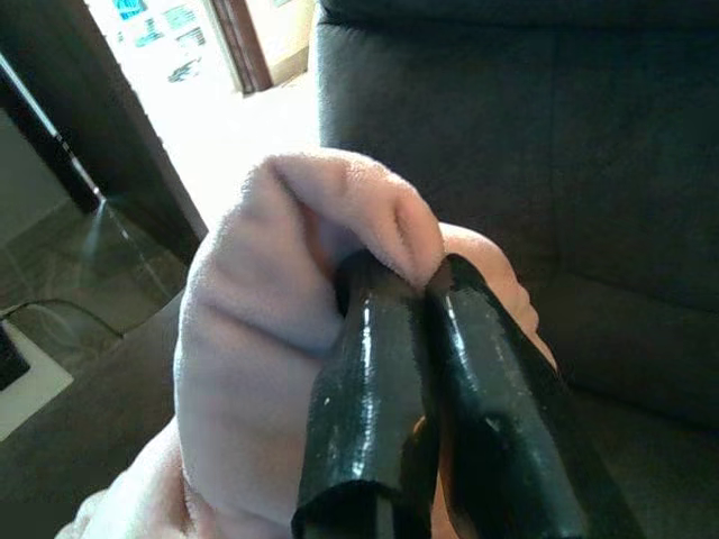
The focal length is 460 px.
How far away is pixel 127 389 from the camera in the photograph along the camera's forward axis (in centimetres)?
38.0

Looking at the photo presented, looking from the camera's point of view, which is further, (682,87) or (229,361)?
(682,87)

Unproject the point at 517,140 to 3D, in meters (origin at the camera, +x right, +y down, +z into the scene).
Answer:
(0.129, -0.101, 0.359)

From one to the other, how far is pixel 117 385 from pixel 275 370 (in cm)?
35.8

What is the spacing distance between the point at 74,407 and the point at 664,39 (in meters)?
0.52

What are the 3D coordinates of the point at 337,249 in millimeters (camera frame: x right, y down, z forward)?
(-4, -3, 89)

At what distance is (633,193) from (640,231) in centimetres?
3.0

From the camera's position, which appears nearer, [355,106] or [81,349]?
[355,106]

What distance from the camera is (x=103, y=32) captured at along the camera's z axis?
0.81 m

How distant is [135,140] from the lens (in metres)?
0.94

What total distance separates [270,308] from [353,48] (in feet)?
1.32

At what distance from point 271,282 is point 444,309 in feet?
0.11

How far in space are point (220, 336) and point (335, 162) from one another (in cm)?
4.1

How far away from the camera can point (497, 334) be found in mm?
65

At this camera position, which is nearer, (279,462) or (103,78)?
(279,462)

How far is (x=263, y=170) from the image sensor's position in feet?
0.28

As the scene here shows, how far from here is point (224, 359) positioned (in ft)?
0.29

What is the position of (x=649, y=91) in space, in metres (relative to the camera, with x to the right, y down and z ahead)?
(0.202, -0.120, 0.305)

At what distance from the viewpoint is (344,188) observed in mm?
84

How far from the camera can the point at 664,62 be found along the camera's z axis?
0.975 feet

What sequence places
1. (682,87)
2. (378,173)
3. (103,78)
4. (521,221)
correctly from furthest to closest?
(103,78)
(521,221)
(682,87)
(378,173)

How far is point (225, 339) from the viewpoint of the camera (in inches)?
3.51

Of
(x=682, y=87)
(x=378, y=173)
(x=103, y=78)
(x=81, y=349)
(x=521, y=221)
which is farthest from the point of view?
(x=81, y=349)
